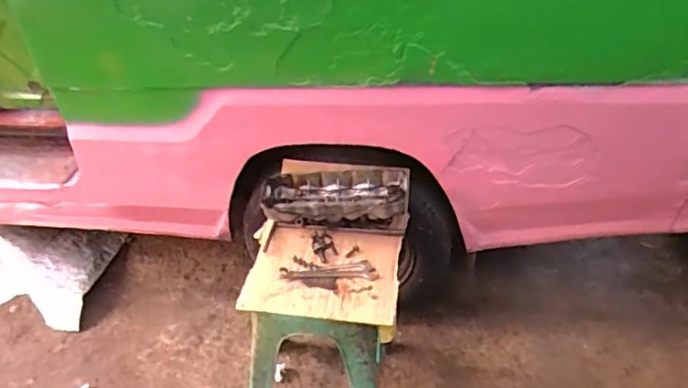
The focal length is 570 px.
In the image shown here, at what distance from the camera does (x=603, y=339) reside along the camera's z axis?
1598 mm

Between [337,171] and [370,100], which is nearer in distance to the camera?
[370,100]

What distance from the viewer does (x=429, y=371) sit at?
1.52m

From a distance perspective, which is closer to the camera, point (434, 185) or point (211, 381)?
point (434, 185)

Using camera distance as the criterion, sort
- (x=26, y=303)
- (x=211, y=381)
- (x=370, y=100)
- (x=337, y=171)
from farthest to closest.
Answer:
(x=26, y=303)
(x=211, y=381)
(x=337, y=171)
(x=370, y=100)

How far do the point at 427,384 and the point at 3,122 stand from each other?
1.32 meters

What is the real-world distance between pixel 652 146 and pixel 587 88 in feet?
0.66

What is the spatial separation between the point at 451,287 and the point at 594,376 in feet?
1.49

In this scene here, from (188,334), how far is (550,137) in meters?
1.09

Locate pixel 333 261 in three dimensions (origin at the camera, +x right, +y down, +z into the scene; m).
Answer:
(-0.022, 0.141, 1.194)

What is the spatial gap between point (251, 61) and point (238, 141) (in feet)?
0.64

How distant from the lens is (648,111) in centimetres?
109.2

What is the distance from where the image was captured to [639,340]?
1.60m

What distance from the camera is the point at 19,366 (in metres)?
1.53

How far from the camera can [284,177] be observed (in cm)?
131.6

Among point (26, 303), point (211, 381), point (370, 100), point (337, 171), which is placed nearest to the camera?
point (370, 100)

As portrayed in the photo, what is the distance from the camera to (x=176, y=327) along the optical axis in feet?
5.33

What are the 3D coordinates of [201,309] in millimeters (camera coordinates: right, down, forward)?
(-419, 341, 1680)

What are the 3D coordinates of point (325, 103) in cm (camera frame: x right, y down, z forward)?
(-3.9, -18.8, 119.0)

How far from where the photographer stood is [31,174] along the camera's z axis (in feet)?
4.99

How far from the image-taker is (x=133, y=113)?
128.3 cm

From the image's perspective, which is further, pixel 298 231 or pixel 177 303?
pixel 177 303

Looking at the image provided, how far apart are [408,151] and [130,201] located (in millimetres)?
722
